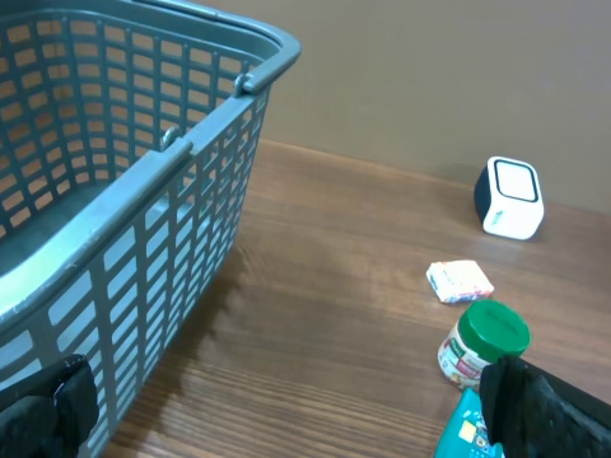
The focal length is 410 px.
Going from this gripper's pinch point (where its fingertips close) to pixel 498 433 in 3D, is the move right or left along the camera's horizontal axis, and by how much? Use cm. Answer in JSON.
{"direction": "right", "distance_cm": 4.8}

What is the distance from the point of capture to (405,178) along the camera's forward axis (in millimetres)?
791

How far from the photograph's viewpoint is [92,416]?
0.10 metres

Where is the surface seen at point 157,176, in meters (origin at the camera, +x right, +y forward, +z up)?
(-0.069, 0.192, 0.025)

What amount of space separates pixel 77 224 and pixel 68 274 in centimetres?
2.3

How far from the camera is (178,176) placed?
0.21 meters

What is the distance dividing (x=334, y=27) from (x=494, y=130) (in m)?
0.34

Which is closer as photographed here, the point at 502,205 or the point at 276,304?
the point at 276,304

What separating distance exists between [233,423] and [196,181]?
239mm

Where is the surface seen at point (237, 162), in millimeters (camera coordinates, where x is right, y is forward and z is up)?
(-61, 368, 60)

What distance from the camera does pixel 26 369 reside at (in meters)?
0.17

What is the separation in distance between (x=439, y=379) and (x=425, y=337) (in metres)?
0.06

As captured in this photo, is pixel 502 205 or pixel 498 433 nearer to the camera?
pixel 498 433

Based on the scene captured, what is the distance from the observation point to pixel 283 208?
2.145ft

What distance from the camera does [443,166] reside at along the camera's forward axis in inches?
31.87

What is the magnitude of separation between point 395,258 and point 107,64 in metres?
0.45

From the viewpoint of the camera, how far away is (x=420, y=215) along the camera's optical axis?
0.70m

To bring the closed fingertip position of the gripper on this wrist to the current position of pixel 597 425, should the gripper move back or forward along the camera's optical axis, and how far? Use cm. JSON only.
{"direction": "back", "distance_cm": 3.0}

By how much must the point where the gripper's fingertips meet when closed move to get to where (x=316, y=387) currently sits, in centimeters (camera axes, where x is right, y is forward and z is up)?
(1.4, 33.4, -13.1)

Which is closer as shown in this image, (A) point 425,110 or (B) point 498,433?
(B) point 498,433

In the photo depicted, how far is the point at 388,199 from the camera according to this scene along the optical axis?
2.394 ft

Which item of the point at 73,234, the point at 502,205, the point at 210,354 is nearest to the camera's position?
the point at 73,234

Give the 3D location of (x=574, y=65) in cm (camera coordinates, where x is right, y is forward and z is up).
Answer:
(43.2, 66.8, 26.3)

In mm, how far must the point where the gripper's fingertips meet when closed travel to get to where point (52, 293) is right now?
95

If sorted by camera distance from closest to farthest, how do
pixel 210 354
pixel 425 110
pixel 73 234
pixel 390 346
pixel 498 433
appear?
pixel 498 433, pixel 73 234, pixel 210 354, pixel 390 346, pixel 425 110

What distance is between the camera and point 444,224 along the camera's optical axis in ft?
2.29

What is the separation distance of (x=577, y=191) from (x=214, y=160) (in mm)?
781
